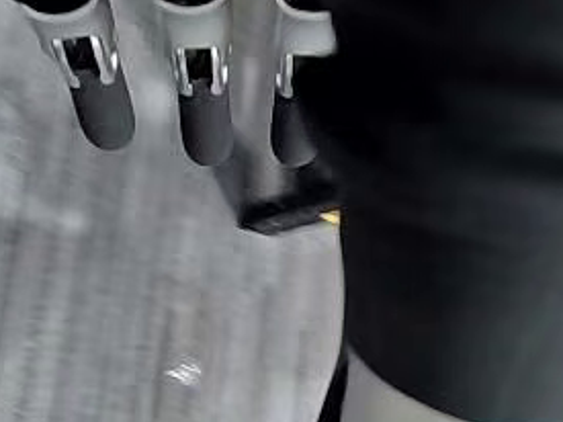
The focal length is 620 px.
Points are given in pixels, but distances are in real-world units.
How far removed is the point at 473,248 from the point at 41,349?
23.23 inches

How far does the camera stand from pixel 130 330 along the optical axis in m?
0.623

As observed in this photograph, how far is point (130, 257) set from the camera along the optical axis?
0.633m

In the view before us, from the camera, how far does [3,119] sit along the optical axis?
0.596 metres

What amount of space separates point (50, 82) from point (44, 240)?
0.496 feet

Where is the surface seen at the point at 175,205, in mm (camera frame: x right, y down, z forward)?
(-111, -4, 666)

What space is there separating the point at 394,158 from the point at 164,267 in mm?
611

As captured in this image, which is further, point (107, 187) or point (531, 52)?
point (107, 187)

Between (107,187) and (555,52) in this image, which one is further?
(107,187)

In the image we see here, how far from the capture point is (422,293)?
6.3 cm

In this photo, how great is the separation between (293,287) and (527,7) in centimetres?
69.5

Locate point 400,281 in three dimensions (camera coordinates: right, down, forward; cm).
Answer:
(1.3, 0.7, 6.4)

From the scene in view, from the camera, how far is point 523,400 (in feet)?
0.216

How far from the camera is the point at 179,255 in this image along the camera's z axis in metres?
0.661

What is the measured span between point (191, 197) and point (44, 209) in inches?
5.99

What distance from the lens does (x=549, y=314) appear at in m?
0.059

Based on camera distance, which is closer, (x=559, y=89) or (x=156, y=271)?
(x=559, y=89)

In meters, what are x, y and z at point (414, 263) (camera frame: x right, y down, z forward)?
(0.014, 0.005, 0.062)

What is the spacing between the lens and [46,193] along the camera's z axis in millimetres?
603

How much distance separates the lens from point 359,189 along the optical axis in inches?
2.46
